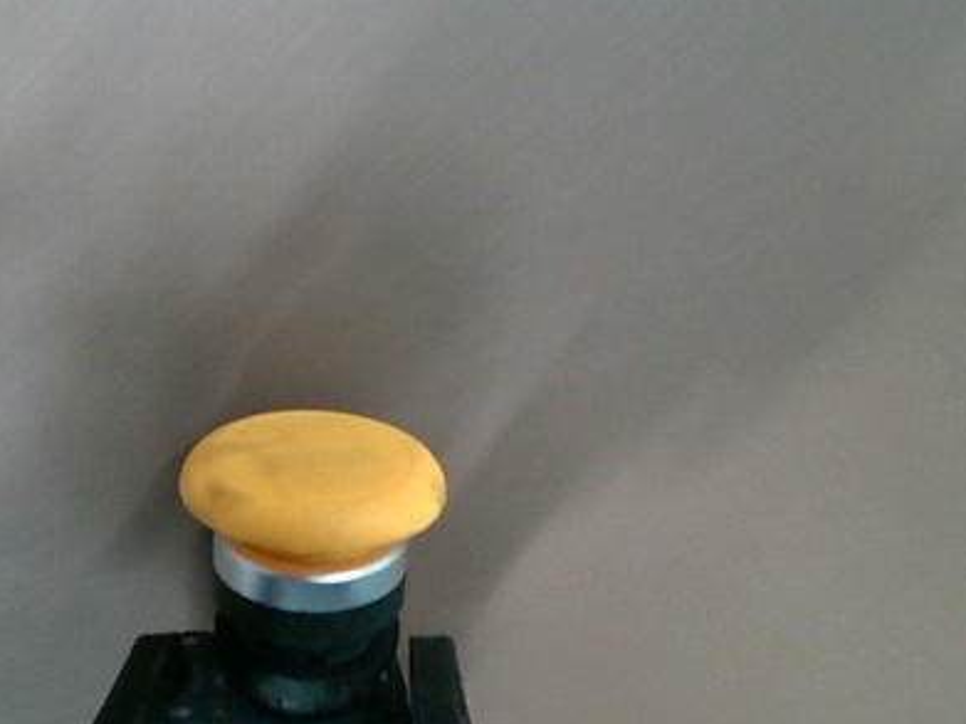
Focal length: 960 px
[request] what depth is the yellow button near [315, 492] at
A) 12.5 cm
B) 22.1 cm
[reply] A
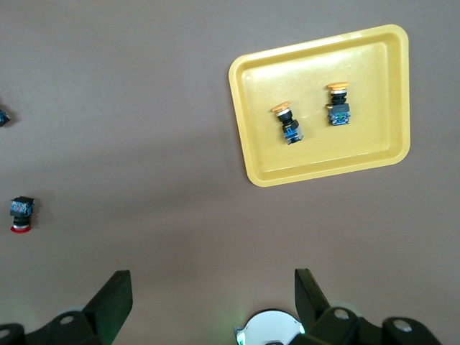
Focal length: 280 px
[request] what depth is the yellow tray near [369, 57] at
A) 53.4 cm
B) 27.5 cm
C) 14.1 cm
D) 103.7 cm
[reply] A
